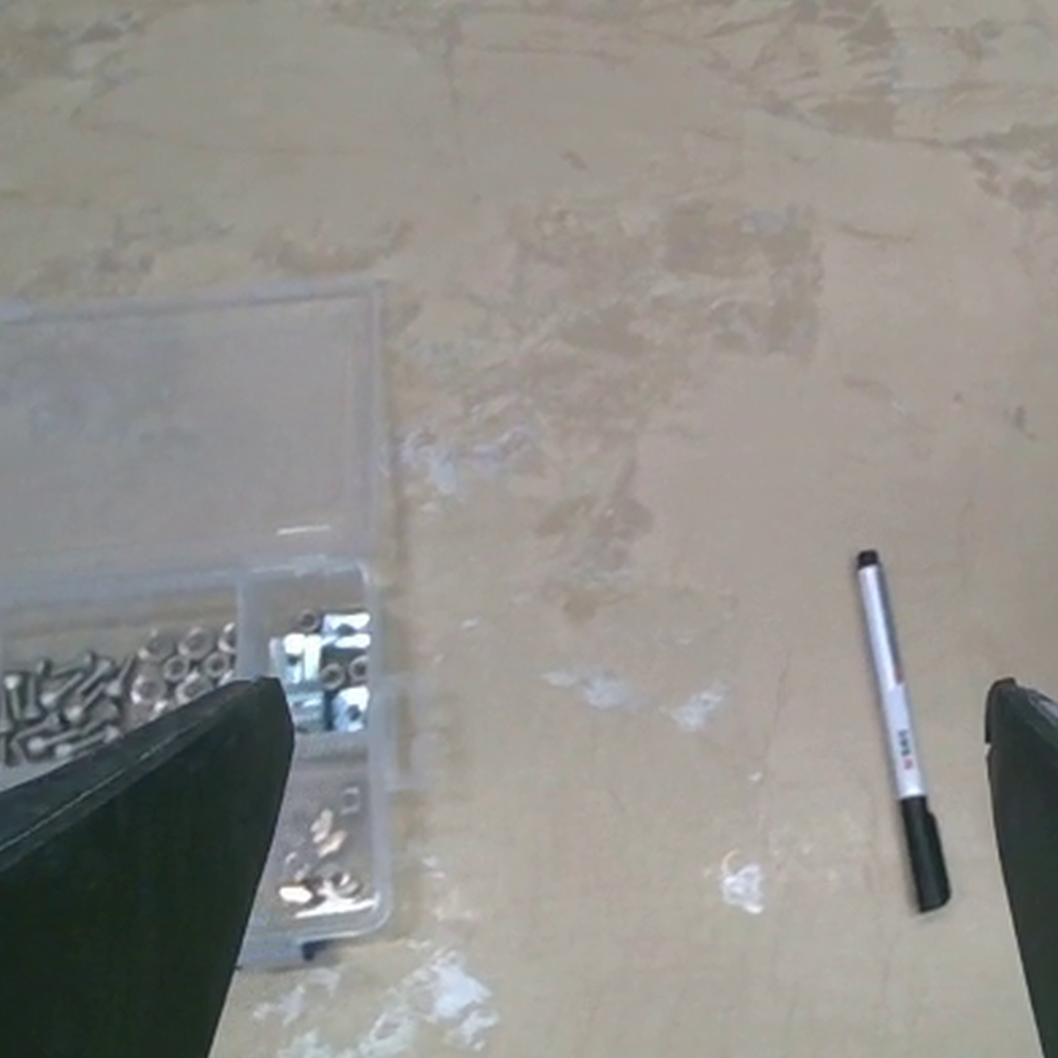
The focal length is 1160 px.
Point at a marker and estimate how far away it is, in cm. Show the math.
Position in the image: (924, 851)
Edges: (864, 551), (935, 908)
Size in pixels = sqrt((935 - 864)^2 + (908 - 551)^2) = 364 px
Real size: about 14.2 cm
Distance from the camera = focal length * real size / size in pixels = 1160 * 14.2 / 364 = 45.3 cm
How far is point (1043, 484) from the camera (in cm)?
50.0
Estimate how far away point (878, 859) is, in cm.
43.9
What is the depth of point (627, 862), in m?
0.434
